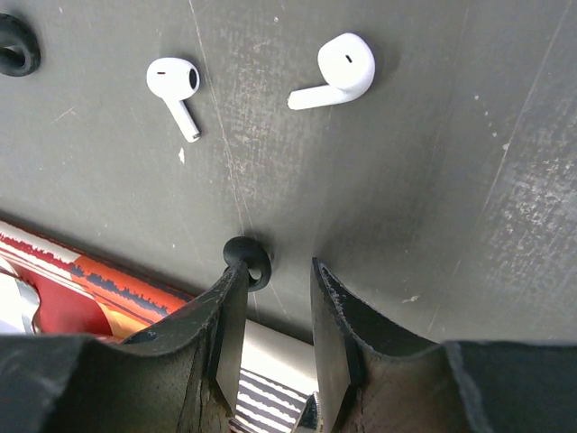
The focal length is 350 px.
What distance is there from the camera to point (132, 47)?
0.141 m

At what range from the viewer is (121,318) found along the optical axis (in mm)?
227

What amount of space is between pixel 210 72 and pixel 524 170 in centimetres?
11.1

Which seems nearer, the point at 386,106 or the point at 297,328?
the point at 386,106

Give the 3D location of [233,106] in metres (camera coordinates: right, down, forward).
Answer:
(-0.021, -0.043, 0.134)

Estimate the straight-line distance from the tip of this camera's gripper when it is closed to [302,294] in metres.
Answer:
0.021

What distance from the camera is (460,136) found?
10.7 cm

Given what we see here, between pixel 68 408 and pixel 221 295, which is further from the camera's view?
pixel 221 295

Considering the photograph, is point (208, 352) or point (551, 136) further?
point (551, 136)

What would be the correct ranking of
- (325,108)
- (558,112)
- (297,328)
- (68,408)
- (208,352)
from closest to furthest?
1. (68,408)
2. (208,352)
3. (558,112)
4. (325,108)
5. (297,328)

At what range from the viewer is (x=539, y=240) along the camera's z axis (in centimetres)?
11.0

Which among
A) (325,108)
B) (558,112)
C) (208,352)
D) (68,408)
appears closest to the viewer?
(68,408)

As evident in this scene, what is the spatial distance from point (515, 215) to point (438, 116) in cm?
4.0

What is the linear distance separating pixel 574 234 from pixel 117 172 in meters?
0.188

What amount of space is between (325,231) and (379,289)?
32 millimetres

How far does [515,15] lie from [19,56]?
0.200 meters

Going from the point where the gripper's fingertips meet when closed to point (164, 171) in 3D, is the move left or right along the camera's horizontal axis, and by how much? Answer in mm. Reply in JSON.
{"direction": "left", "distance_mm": 54}

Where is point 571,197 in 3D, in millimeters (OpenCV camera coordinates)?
(83, -7, 102)

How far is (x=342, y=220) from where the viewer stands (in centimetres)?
13.6

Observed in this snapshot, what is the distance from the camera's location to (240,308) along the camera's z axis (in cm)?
11.1

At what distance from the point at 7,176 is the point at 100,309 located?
0.336 feet

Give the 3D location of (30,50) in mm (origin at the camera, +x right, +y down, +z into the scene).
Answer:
(-117, -77, 159)

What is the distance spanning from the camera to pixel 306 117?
12.4 centimetres

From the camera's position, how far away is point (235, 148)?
14.1 cm

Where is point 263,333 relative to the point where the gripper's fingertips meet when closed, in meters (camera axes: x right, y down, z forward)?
(-0.008, 0.034, 0.020)

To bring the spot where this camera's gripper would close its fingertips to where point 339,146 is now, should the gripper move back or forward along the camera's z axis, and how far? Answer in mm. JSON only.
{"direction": "back", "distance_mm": 25}

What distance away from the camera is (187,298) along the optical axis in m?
0.186
